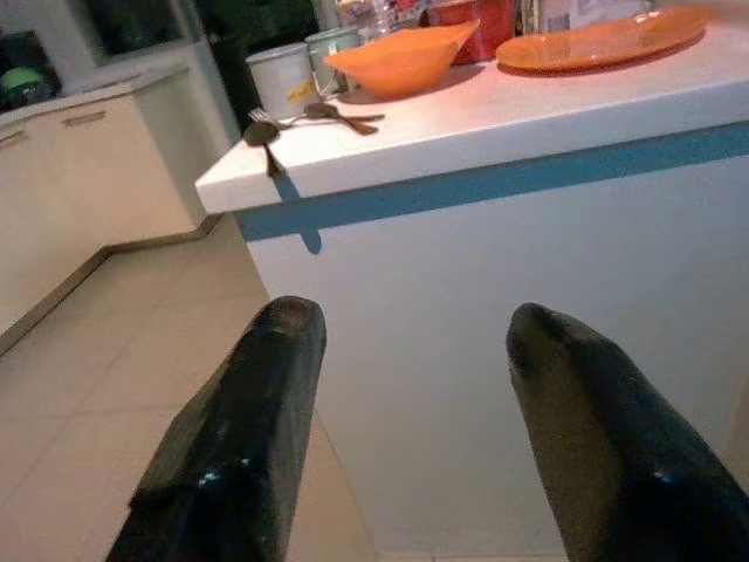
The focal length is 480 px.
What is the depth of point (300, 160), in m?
0.446
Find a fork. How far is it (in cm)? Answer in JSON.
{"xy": [280, 123], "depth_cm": 57.6}
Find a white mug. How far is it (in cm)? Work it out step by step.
Position in the image: (280, 77)
Edge pixels: (257, 89), (310, 74)
Size in the image = √((310 − 257)² + (89 − 74)²) = 55 px
Real size ≈ 7.1 cm
Depth = focal length × real size / size in the image = 480 × 7.1 / 55 = 62.0 cm
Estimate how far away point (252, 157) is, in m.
0.496
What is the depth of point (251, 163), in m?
0.480
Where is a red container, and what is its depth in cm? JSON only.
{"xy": [494, 33], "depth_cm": 63.9}
